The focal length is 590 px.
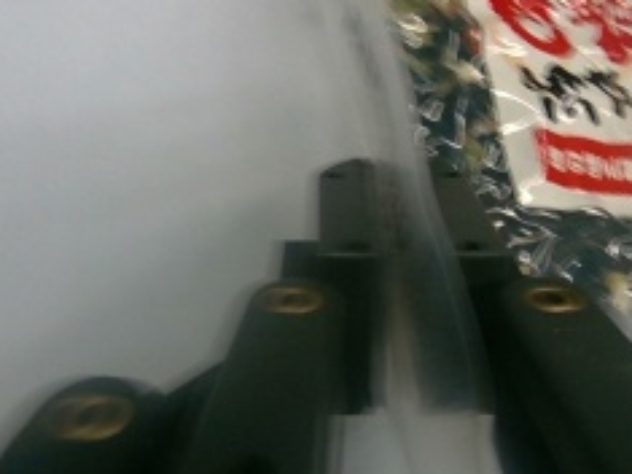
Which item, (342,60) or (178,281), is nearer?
(178,281)

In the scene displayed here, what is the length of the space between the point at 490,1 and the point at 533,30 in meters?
0.012

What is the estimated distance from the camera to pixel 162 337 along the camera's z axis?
10.1cm

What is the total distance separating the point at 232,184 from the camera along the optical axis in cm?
11.8

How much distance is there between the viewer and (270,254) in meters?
0.114

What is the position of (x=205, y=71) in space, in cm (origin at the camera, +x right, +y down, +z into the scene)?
(-2.4, -3.6, 12.8)

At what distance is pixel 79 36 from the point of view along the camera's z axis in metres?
0.123

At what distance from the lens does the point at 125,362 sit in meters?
0.097

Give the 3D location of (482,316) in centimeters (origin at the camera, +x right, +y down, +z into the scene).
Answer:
(2.3, 1.1, 8.0)

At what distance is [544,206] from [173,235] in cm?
6.9

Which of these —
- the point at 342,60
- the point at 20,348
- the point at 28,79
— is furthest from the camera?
the point at 342,60

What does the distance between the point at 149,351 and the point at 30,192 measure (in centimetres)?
3.5

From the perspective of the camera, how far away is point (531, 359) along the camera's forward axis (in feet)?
0.216

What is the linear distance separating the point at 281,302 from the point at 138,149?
0.180 ft

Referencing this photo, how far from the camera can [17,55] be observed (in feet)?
0.380

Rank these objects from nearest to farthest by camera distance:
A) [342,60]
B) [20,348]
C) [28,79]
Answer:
[20,348] → [28,79] → [342,60]

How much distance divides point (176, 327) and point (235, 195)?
29mm

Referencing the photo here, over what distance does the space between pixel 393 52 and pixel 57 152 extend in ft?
0.218

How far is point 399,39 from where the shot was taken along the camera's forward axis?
11.6 cm

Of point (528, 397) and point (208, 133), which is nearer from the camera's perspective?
point (528, 397)

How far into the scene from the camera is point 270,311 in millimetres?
75

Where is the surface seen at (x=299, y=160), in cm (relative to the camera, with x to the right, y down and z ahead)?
(-0.3, -1.6, 12.6)

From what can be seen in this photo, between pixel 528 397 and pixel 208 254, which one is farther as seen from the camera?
pixel 208 254
